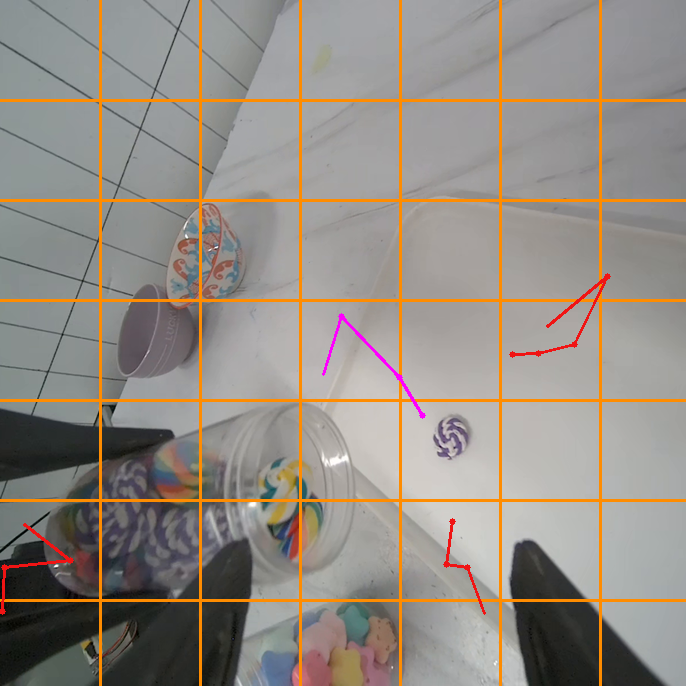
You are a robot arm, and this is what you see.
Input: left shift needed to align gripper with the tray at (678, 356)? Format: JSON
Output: {"estimate": false}
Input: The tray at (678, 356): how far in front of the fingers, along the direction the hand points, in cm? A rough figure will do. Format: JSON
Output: {"estimate_cm": 11}
